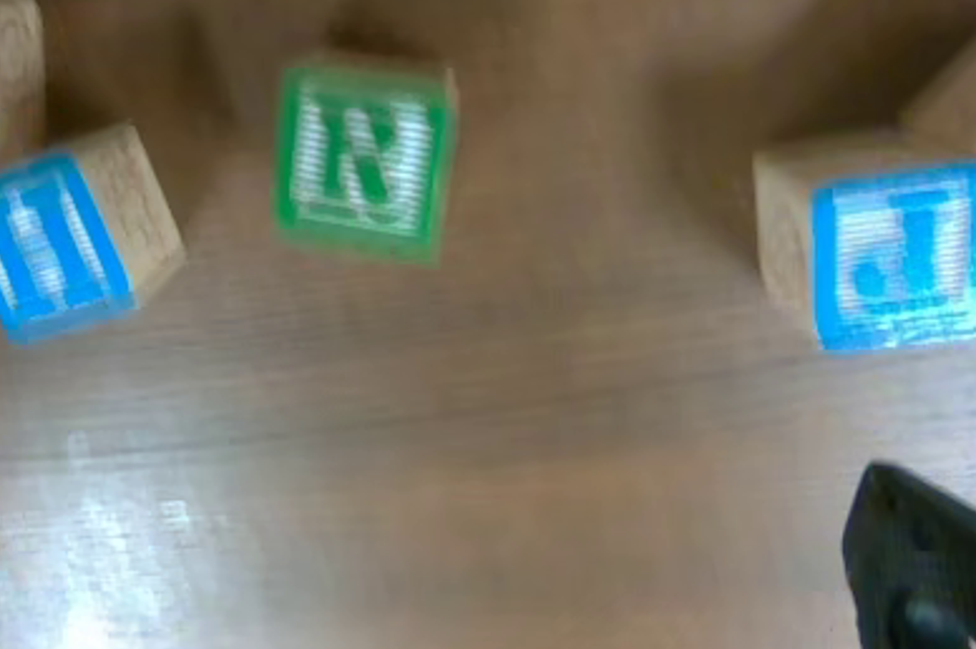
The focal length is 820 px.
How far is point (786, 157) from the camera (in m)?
0.16
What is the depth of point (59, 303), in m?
0.16
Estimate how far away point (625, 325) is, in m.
0.19
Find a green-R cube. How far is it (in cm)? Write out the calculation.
Position in the image: (371, 109)
Edge pixels: (355, 249), (374, 61)
Apparent span = sqrt((374 - 355)^2 + (249 - 61)^2) = 189 px
Physical span: about 3.5 cm
Depth = focal length * physical span / apparent span = 820 * 3.5 / 189 = 15.2 cm
